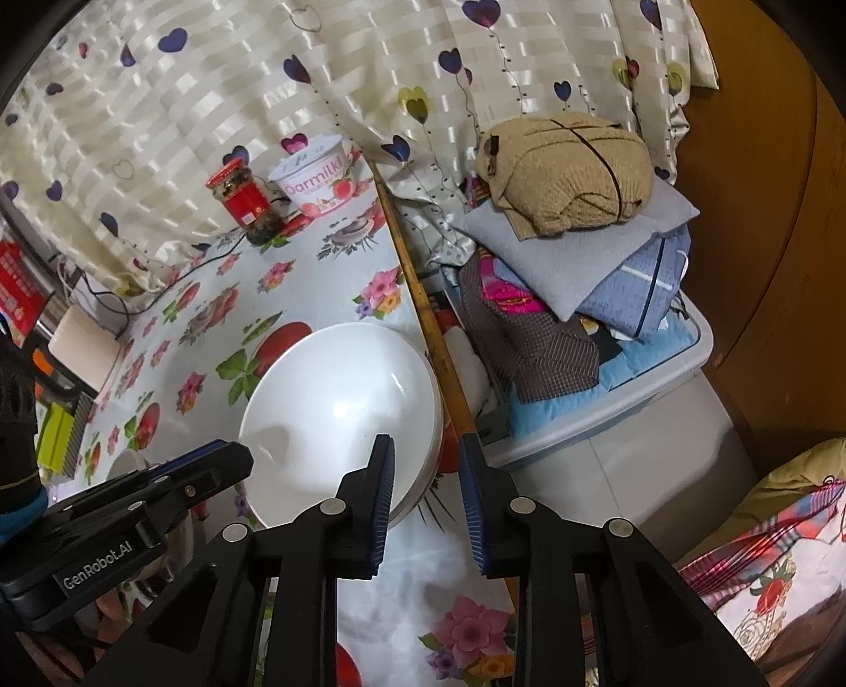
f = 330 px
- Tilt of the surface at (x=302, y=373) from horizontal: 53 degrees
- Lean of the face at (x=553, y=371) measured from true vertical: 74 degrees
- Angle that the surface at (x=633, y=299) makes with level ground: 51 degrees
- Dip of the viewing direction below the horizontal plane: 50 degrees
